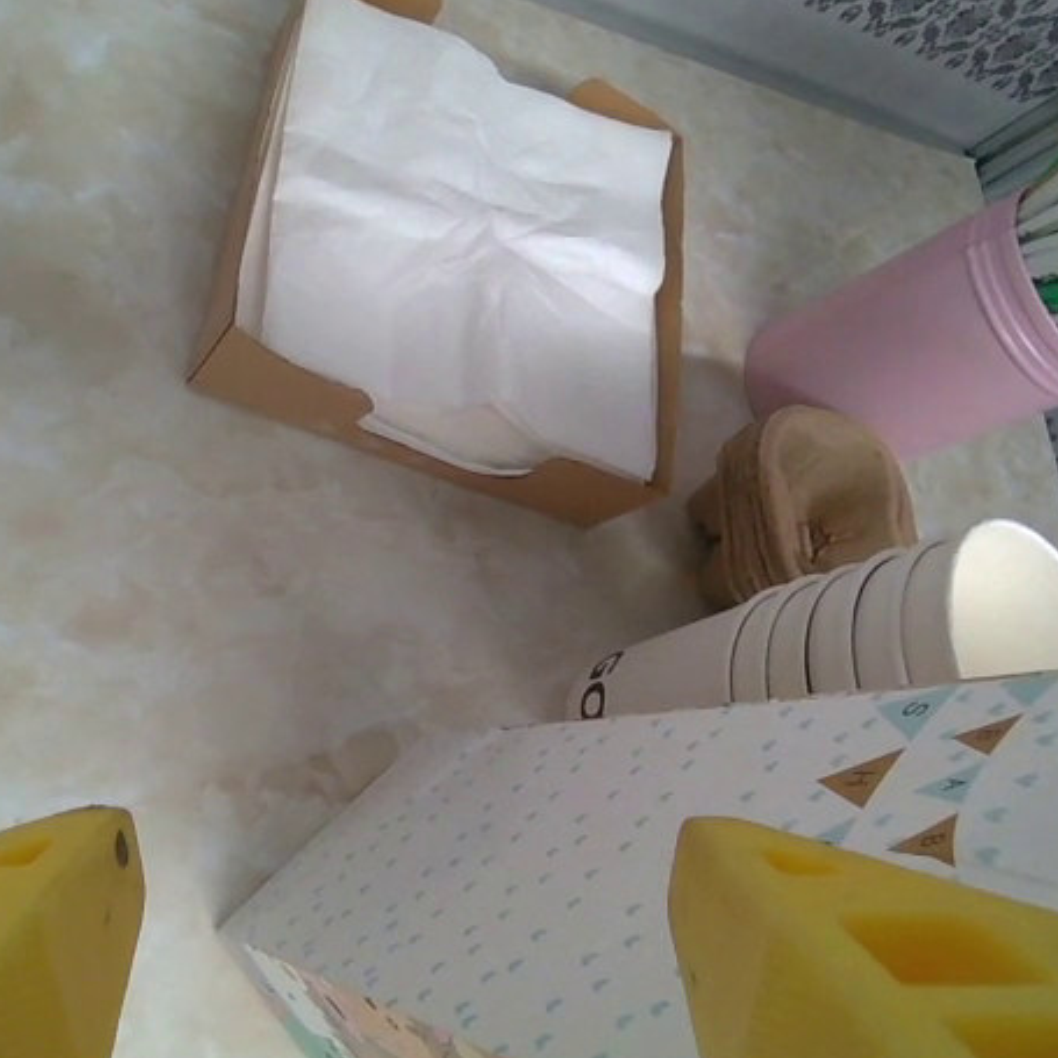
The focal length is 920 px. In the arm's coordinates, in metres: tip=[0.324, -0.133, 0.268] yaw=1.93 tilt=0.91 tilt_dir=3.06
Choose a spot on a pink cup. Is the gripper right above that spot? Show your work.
Pink cup: pixel (940, 347)
Going straight down, the gripper lands at: (40, 843)
Gap right in the image ~ 0.362 m
Gap up in the image ~ 0.229 m
Image right, in the arm's axes = (cos(yaw), sin(yaw)) = (cos(1.93), sin(1.93)) = (-0.352, 0.936)
Image up, in the arm's axes = (-sin(yaw), cos(yaw)) = (-0.936, -0.352)
Move = gap right * image right + gap up * image up = 0.362 * (-0.352, 0.936) + 0.229 * (-0.936, -0.352) = (-0.342, 0.258) m
Target = tip + move = (0.324, -0.133) + (-0.342, 0.258) = (-0.018, 0.125) m
Distance to move = sqrt((-0.342)**2 + 0.258**2) = 0.428 m
Lined up (within 0.02 m)? 0.428 >= 0.02, so no
